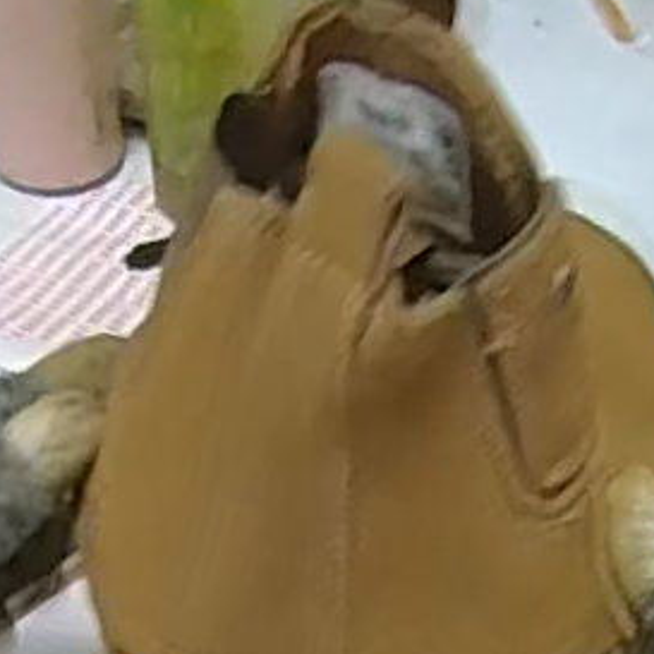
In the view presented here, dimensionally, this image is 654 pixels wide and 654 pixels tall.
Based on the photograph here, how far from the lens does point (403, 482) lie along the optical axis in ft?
0.975

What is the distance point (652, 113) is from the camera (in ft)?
2.731

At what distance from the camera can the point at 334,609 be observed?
313mm

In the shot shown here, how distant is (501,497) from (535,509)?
1.1 cm

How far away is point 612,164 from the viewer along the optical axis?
2.661 ft

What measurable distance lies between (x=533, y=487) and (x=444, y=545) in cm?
2.3

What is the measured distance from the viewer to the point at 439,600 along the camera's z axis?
31.4 cm

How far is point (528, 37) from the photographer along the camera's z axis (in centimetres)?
87.8

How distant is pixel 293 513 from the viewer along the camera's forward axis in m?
0.302

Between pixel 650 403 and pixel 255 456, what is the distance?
0.143 metres

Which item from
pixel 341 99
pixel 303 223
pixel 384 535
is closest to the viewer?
pixel 303 223

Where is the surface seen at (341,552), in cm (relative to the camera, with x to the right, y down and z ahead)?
(0.3, 4.8, 30.5)

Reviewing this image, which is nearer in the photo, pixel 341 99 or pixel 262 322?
pixel 262 322

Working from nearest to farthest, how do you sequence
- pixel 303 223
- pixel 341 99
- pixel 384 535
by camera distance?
pixel 303 223, pixel 384 535, pixel 341 99

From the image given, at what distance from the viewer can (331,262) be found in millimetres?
272

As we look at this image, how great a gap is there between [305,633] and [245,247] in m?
0.090

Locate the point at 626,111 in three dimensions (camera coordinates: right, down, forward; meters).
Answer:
(0.175, -0.126, 0.834)

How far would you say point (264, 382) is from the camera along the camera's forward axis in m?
0.289

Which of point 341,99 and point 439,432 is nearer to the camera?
point 439,432

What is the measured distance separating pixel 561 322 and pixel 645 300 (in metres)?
0.168

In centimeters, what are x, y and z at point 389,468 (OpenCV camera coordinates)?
(1.3, 2.9, 29.4)
